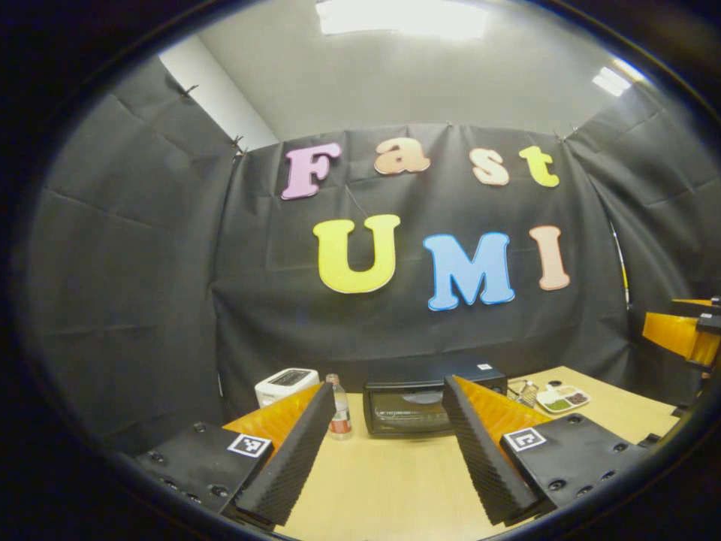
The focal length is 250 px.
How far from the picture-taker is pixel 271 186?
42.51 inches

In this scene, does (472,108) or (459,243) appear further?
(472,108)

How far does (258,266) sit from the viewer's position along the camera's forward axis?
993 millimetres

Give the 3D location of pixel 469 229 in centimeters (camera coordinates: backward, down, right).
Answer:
(-93.5, -20.2, 46.2)

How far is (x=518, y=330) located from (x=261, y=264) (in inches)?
45.21

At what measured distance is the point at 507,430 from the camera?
64mm

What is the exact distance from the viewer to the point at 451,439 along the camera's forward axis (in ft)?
1.385

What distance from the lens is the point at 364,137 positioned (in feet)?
3.529

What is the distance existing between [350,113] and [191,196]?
171.1cm

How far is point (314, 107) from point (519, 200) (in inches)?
78.09

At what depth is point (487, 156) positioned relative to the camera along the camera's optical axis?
0.985m

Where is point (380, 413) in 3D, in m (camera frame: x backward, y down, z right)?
(-0.495, 0.401, 0.041)

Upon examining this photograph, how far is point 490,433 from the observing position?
0.217 feet

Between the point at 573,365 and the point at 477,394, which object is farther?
the point at 573,365

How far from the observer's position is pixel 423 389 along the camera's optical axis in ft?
1.536

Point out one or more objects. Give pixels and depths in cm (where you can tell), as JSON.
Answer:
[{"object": "wooden table", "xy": [387, 488]}, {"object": "black electric oven", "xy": [405, 406], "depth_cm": 48.2}, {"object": "white toaster", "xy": [287, 385], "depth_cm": 57.9}, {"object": "small bottle", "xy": [338, 417]}]

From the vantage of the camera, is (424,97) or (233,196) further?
(424,97)

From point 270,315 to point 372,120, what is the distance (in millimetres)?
2079
